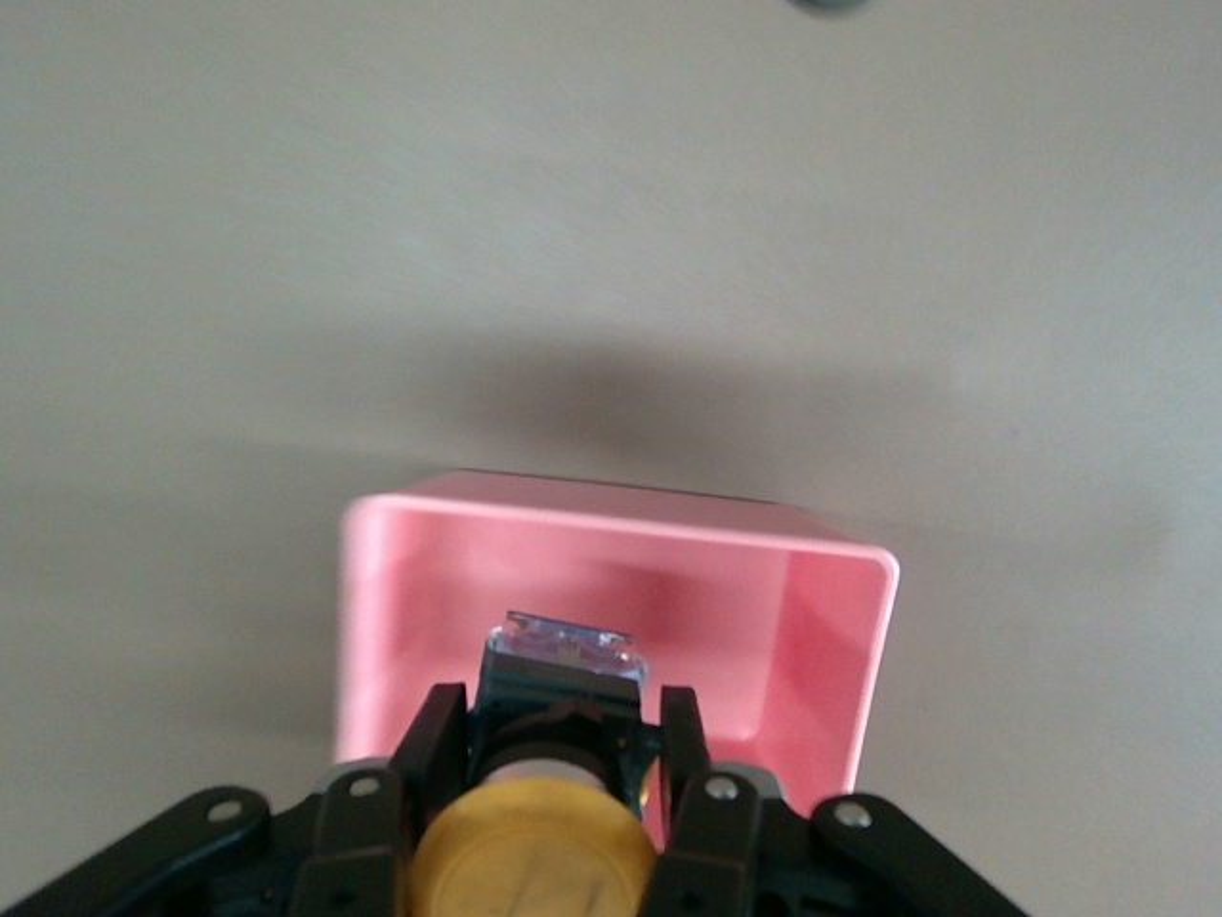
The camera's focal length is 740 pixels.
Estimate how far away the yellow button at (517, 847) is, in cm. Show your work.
Actual size ≈ 3.5 cm
Edge pixels: (419, 847), (652, 847)
Size in the image = 652 - 419 = 233 px
Depth = focal length · actual size / size in the image = 740 · 3.5 / 233 = 11.1 cm
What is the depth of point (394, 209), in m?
0.238
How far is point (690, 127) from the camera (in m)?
0.238
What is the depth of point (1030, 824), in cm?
29.3
